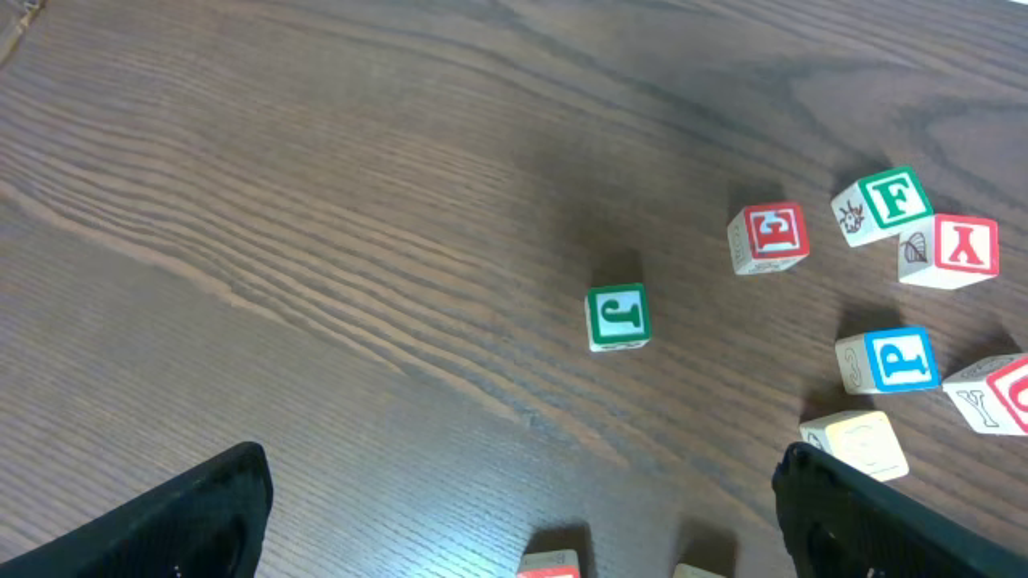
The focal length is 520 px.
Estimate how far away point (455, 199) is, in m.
0.325
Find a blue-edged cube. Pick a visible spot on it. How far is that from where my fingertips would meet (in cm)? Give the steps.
Where the fingertips would meet: at (512, 474), depth ≈ 9.5 cm
Blue-edged cube: at (887, 358), depth ≈ 25.3 cm
Ahead = object depth − fingertip depth = 25.3 − 9.5 = 15.8 cm
Right of the fingertips ≈ 18.2 cm
Down from the fingertips ≈ 0.0 cm
Total distance = √(ahead² + right² + down²) = √(15.8² + 18.2² + 0.0²) = 24.1 cm
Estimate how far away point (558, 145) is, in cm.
32.7
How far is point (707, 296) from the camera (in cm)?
29.8
